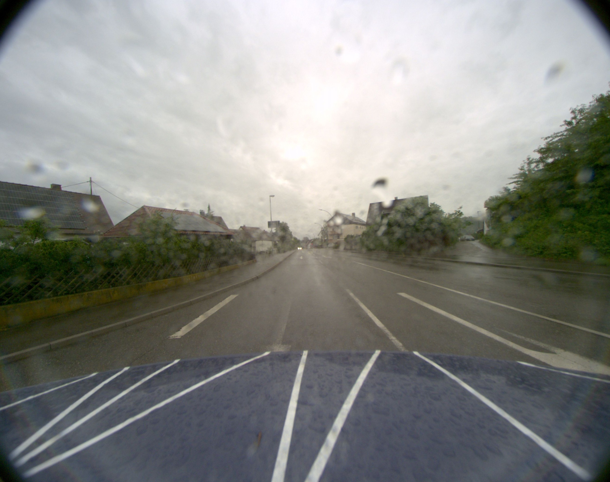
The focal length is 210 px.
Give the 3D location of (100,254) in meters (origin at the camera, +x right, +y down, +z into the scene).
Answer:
(-5.67, 0.31, 5.90)

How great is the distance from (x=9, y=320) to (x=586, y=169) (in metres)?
21.9

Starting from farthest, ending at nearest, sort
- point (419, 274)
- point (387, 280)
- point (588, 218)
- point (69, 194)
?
point (69, 194)
point (588, 218)
point (419, 274)
point (387, 280)

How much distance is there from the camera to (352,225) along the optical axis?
6749 cm

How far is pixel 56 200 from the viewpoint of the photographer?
71.4ft

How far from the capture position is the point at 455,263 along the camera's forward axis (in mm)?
13172

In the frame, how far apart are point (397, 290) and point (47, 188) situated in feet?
111

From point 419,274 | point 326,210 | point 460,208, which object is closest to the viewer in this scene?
point 419,274

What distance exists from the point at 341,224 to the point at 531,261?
57030 mm

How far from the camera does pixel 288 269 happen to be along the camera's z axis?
13460 millimetres

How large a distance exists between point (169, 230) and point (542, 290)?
51.8ft

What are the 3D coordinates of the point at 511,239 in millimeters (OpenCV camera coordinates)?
(14960, -263, 15603)

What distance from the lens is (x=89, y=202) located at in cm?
2429

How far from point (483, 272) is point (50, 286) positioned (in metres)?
15.0

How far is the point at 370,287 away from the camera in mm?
7760

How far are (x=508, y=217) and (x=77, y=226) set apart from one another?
4461 cm

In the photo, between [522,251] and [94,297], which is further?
[522,251]

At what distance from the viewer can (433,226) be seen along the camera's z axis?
1967cm

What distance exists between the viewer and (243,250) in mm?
14869

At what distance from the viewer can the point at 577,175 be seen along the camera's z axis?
38.8 feet

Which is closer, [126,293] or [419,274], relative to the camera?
[126,293]

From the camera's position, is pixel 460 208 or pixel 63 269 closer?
pixel 63 269

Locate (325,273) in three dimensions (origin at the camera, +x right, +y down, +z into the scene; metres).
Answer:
(1.00, 1.57, 11.35)
